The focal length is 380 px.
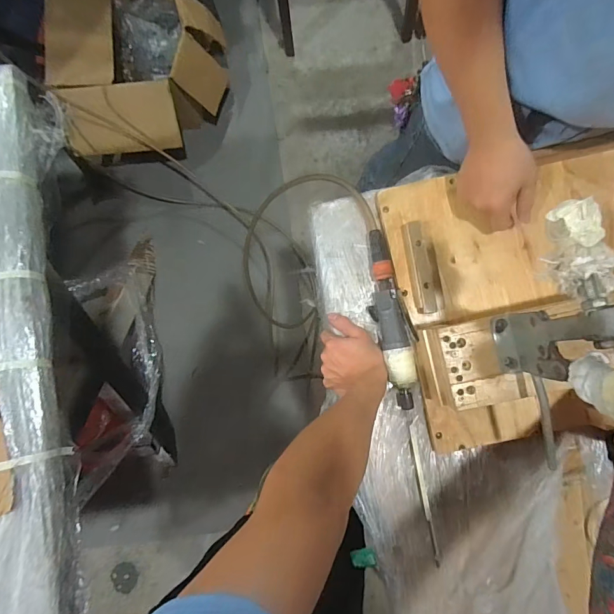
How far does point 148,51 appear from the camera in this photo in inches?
48.78

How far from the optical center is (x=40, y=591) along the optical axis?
57.6cm

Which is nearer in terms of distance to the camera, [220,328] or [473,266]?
[473,266]

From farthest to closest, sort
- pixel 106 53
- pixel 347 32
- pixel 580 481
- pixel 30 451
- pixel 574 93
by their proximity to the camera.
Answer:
1. pixel 347 32
2. pixel 106 53
3. pixel 30 451
4. pixel 580 481
5. pixel 574 93

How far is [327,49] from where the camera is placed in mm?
1342

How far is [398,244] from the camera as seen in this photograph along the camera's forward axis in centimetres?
56.1

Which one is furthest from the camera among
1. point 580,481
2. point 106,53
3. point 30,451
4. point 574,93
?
point 106,53

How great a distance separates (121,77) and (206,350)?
1.008 m

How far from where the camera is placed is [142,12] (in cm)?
125.0

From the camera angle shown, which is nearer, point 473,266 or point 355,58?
point 473,266

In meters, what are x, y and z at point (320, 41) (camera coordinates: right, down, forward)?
(0.051, -0.949, 1.343)

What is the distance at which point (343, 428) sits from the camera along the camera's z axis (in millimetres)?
372

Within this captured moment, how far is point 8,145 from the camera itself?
2.095 feet

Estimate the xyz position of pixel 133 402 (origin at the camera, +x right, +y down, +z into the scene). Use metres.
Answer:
(-0.500, 0.276, 1.127)

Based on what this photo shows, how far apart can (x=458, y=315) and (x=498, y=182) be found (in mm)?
191

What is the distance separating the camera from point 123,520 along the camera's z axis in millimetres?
1365

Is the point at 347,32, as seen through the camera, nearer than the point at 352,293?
No

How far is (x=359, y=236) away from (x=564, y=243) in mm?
314

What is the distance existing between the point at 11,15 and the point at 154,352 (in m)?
1.327

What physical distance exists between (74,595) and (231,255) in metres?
1.019

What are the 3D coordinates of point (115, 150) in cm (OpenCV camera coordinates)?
(-64.5, -52.8, 130.0)

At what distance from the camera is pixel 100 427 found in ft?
3.525

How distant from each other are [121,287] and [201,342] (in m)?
0.367
